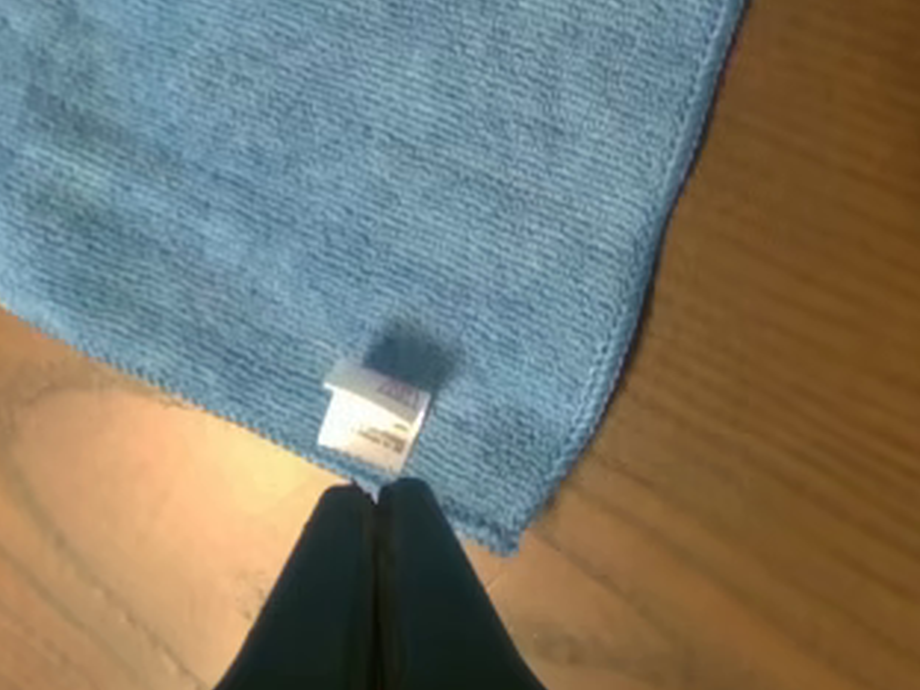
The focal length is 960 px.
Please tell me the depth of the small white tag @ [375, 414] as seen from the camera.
0.209 m
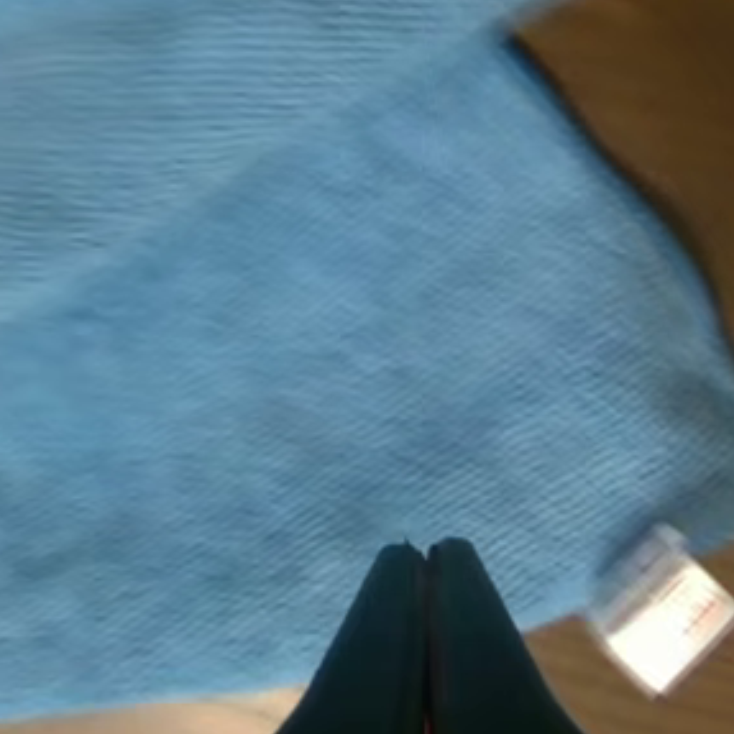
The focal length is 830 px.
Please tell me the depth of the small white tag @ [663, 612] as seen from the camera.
0.171 m
